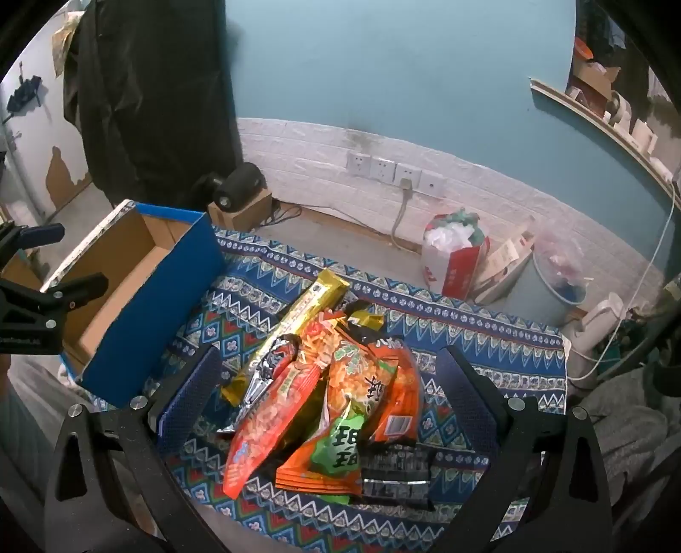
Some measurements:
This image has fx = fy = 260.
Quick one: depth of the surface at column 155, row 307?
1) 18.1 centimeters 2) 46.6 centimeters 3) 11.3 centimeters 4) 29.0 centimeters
4)
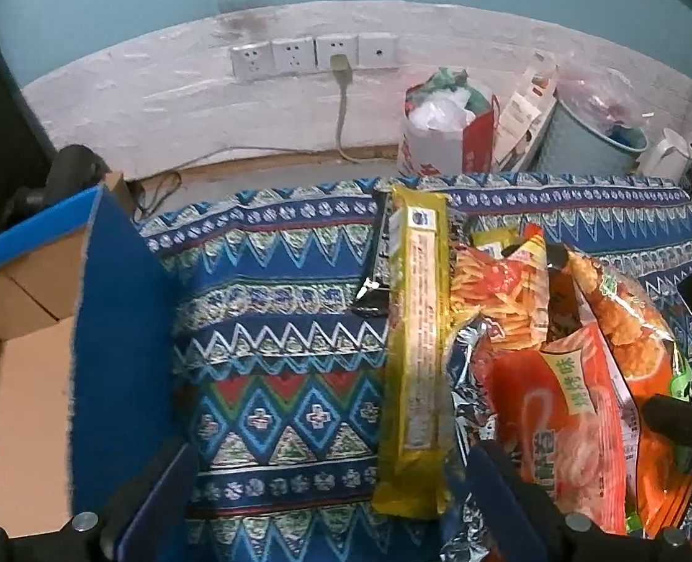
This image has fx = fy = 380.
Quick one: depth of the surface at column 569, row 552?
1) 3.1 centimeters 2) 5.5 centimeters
2)
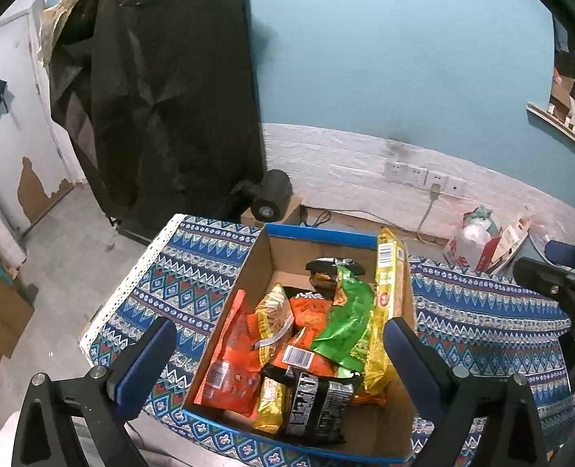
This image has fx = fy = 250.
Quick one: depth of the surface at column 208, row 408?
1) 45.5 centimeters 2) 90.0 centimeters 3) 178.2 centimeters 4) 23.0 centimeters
4)
